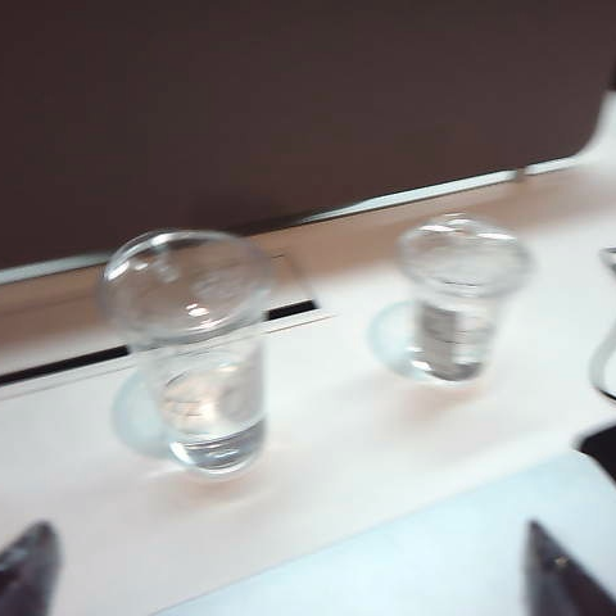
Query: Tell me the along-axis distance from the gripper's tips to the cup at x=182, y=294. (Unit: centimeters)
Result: About 22.0 centimeters
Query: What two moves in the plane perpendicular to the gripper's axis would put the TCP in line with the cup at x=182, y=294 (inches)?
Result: 3.2 inches left; 2.7 inches down
